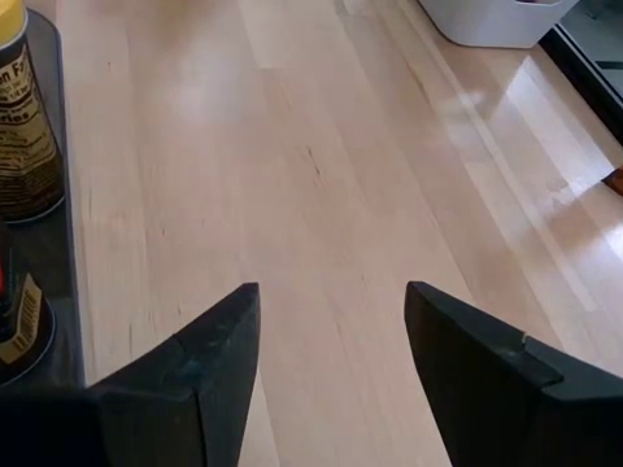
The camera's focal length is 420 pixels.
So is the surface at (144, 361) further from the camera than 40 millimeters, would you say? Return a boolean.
true
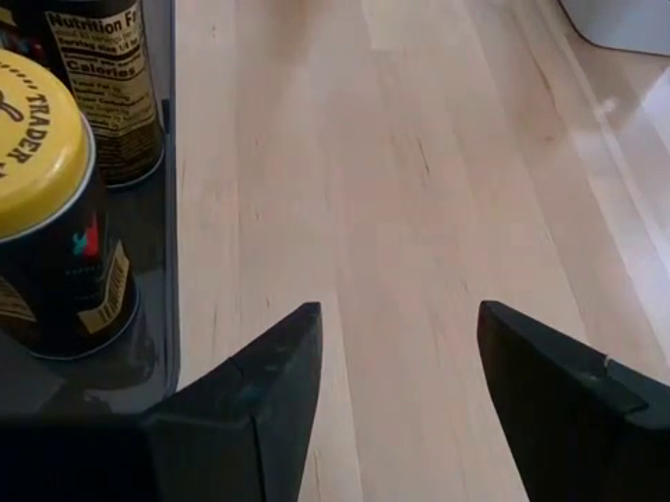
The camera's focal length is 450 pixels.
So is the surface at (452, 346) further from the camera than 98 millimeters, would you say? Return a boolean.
true
